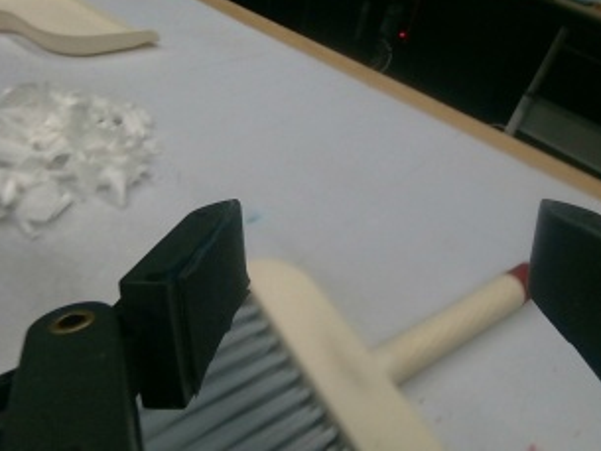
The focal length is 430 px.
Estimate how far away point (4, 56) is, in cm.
35.6
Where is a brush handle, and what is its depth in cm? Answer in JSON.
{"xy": [416, 347], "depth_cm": 22.4}
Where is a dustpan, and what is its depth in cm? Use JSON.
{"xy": [30, 6], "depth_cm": 43.4}
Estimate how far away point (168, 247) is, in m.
0.076
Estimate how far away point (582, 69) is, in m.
1.446
